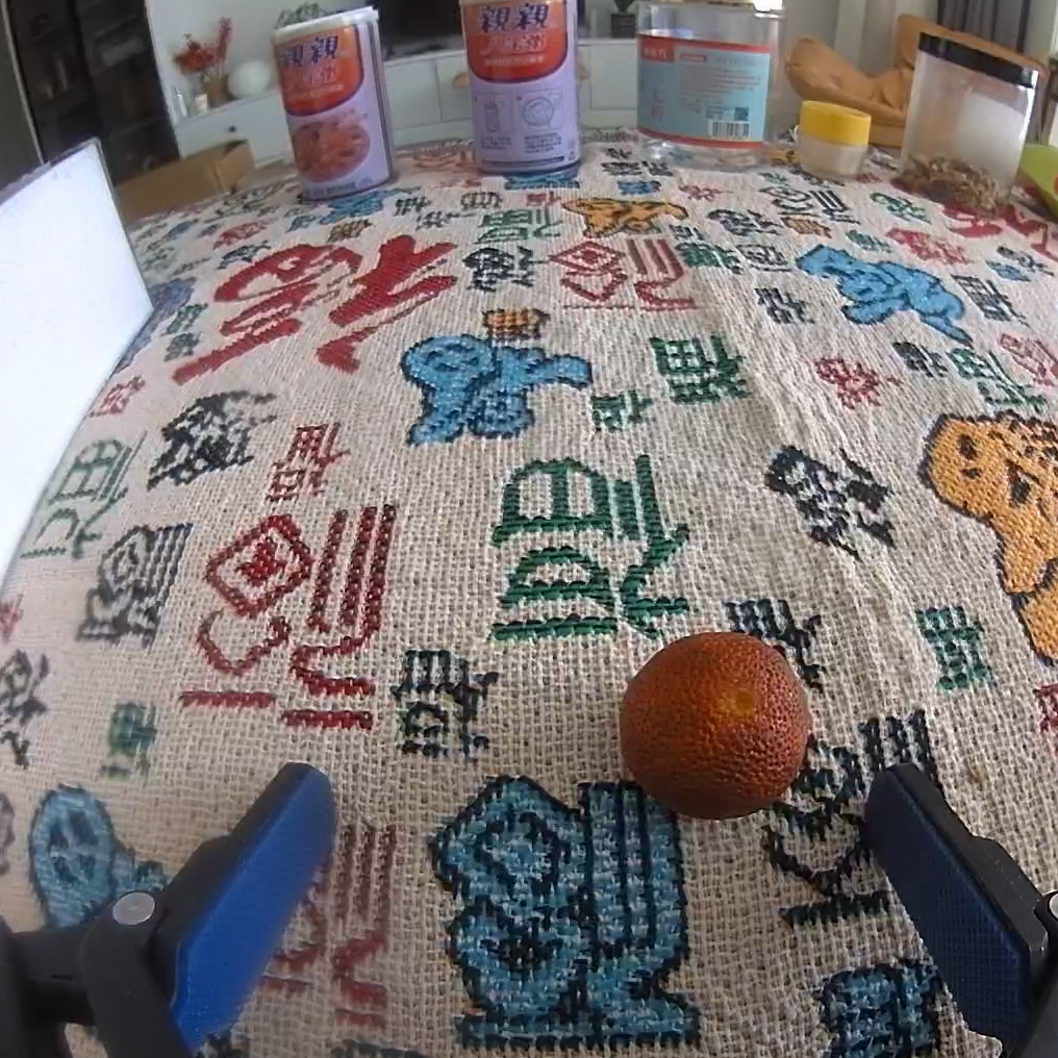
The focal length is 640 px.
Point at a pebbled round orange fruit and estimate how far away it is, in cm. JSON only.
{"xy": [715, 719], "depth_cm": 9.4}
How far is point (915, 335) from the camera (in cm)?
20.5
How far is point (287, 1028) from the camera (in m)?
0.08
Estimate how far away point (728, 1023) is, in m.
0.09
